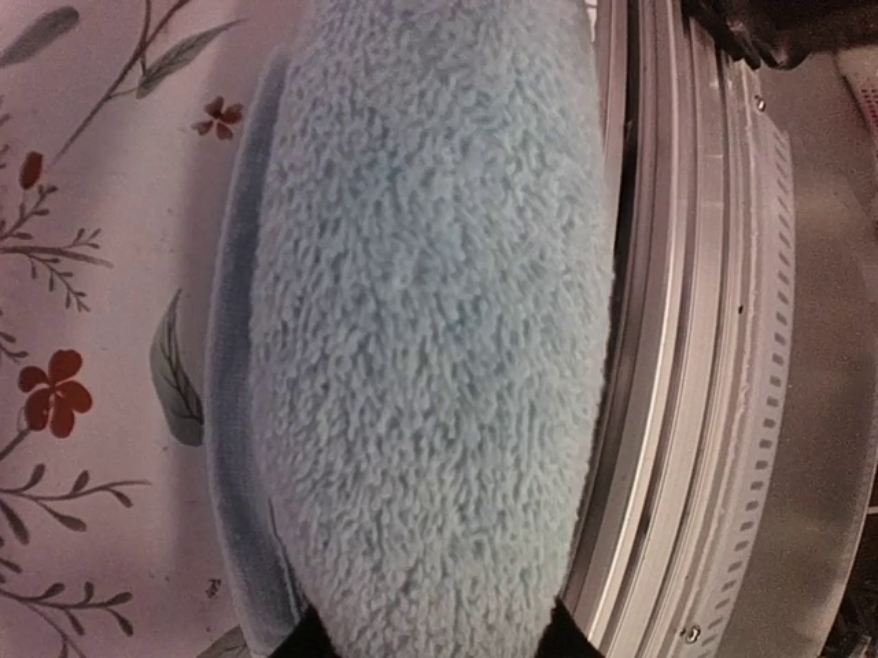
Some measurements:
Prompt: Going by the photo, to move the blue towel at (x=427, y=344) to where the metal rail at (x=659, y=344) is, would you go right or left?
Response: Right.

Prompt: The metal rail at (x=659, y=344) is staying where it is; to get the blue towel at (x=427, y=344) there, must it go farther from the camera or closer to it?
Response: Farther.

